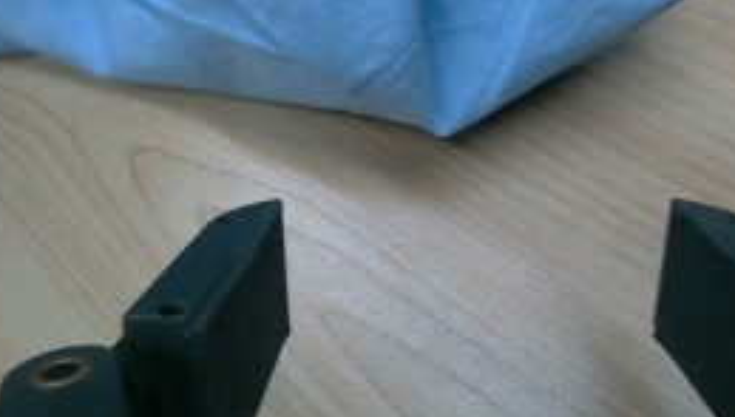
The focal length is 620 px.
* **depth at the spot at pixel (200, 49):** 15.3 cm.
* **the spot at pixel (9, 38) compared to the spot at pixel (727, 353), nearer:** The spot at pixel (727, 353).
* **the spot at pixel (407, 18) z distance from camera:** 12.9 cm.
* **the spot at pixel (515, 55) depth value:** 13.1 cm.
